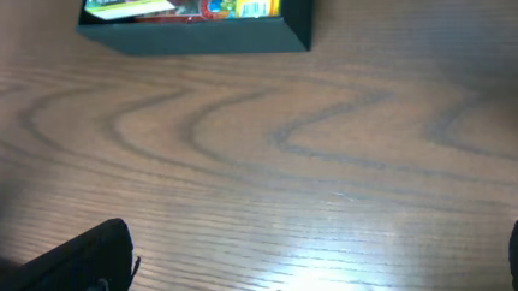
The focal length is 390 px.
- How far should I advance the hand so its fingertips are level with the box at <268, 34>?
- 26.2 centimetres
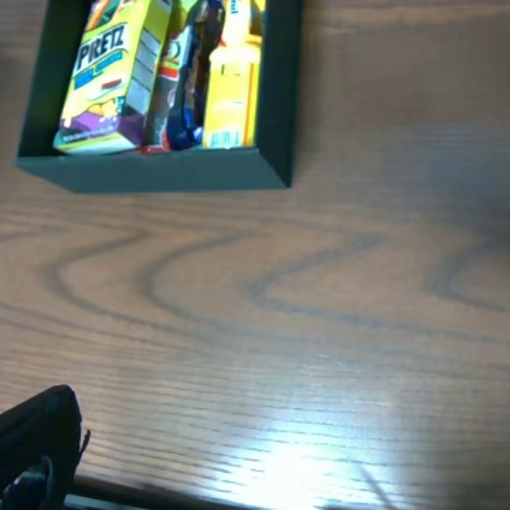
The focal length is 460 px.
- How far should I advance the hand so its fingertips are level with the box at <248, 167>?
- 26.1 centimetres
